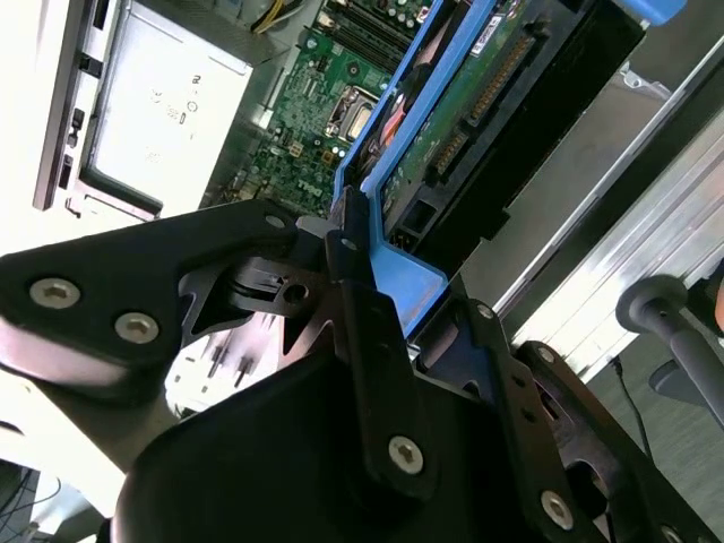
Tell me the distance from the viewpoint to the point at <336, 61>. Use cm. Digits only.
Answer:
40.0
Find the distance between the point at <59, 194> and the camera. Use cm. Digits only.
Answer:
30.8
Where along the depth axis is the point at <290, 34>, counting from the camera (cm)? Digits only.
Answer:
39.8
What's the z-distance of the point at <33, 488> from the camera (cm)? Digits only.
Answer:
193.3
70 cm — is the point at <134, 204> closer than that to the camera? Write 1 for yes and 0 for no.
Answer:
1
